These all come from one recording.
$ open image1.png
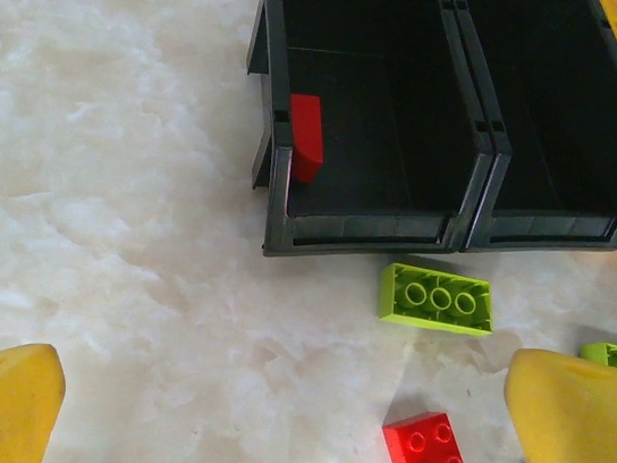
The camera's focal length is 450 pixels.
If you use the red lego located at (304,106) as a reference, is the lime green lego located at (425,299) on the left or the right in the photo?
right
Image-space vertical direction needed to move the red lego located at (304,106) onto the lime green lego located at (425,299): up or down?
down
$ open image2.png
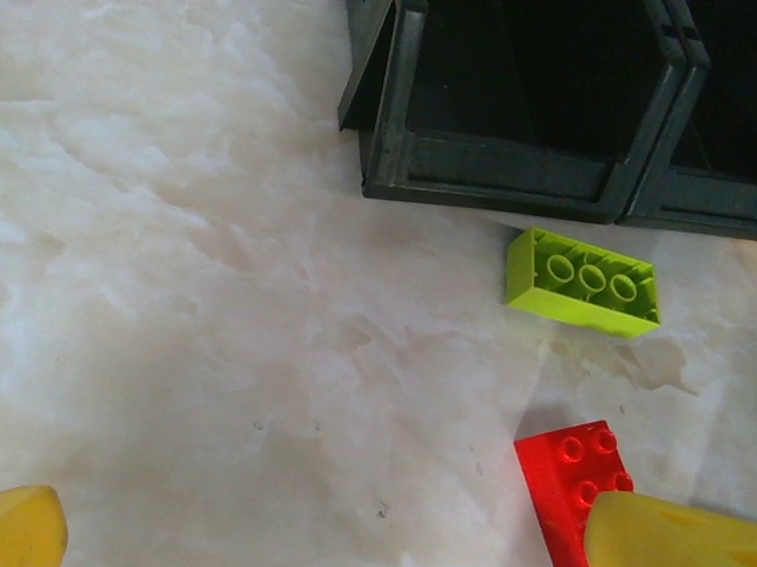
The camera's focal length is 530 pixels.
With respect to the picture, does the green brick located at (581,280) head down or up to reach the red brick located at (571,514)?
down
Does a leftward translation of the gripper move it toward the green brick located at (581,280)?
no
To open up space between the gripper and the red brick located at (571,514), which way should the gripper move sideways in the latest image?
left
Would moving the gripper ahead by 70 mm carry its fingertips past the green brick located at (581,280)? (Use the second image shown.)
no
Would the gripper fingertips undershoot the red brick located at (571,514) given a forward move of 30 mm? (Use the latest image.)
yes
